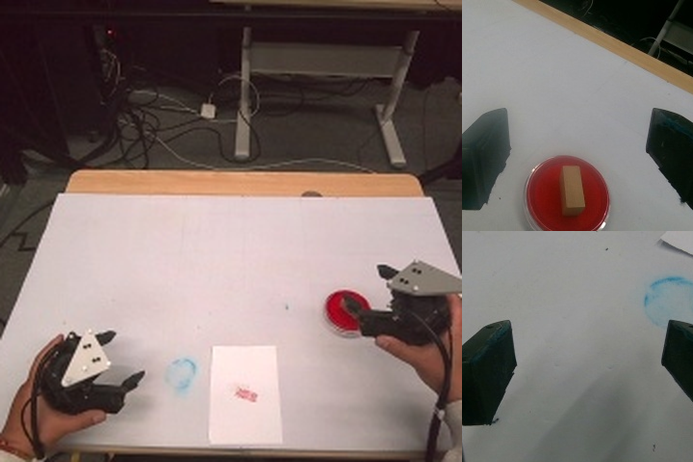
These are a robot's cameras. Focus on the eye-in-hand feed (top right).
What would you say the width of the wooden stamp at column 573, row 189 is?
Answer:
1.7 centimeters
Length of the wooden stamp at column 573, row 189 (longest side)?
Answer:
3.8 centimeters
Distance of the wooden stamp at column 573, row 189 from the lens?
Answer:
16.6 centimeters
